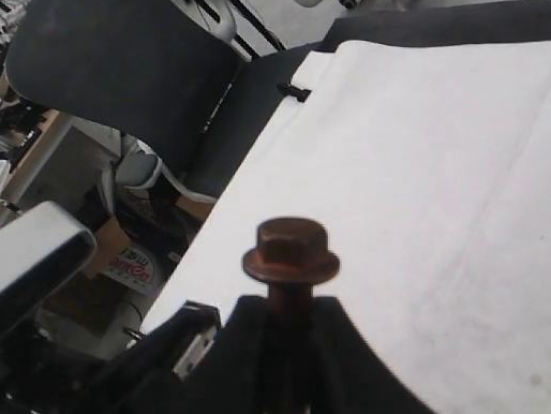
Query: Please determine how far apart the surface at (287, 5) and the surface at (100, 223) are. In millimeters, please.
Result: ~1444 millimeters
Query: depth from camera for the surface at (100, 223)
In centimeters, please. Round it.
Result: ~193 centimeters
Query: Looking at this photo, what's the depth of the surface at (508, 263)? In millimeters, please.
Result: ~424 millimeters
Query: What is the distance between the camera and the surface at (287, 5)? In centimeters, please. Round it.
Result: ~261 centimeters
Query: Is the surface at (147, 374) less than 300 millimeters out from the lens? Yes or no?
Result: Yes
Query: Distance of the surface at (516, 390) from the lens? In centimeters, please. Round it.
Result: ~37 centimeters
